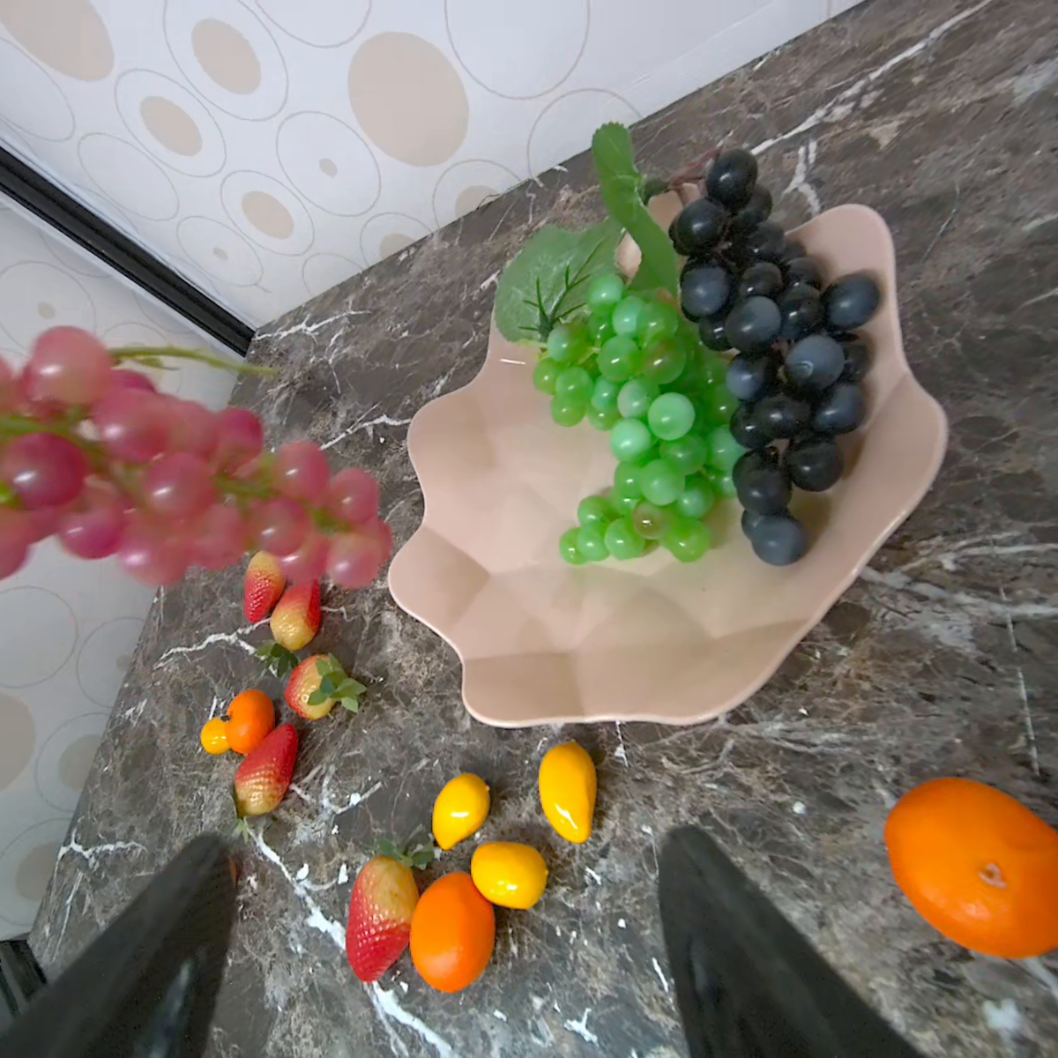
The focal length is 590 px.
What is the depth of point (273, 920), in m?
0.382
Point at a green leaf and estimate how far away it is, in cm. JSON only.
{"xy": [615, 156], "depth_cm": 23.8}
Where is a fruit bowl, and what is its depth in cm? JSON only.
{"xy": [651, 637], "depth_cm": 25.9}
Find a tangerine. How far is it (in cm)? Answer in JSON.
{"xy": [986, 868], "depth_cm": 16.5}
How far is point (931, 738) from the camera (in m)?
0.206
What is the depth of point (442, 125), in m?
0.508
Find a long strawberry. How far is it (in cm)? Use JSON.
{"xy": [386, 890], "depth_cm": 29.7}
